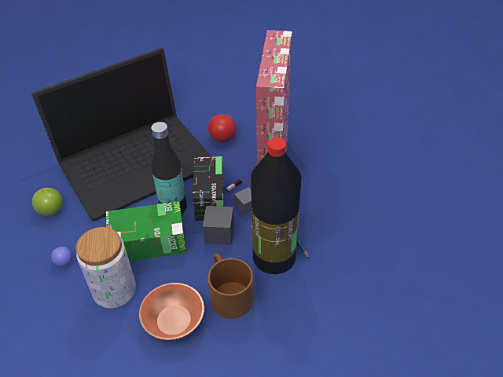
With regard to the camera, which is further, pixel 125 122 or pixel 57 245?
pixel 125 122

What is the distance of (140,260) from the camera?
1.15 meters

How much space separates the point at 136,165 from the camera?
4.329 feet

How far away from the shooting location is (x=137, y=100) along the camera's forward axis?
135.4 cm

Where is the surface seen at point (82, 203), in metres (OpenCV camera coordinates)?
(-0.372, 0.032, 1.242)

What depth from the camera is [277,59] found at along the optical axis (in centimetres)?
109.3

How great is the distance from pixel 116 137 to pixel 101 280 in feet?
1.58

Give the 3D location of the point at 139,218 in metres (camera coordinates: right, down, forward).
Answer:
(-0.226, 0.061, 1.137)

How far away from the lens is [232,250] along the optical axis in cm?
116.2

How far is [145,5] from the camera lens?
1854 millimetres

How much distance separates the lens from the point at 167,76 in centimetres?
136.2

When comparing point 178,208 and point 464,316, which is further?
point 178,208

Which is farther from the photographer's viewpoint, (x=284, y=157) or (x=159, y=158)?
(x=159, y=158)

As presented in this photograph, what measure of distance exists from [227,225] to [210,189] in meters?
0.09

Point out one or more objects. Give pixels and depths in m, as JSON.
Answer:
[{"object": "jar", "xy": [106, 267], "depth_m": 0.977}]

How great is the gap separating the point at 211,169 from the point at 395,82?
2.070ft

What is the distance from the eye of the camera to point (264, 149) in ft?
3.77

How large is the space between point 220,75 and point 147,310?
2.537 ft
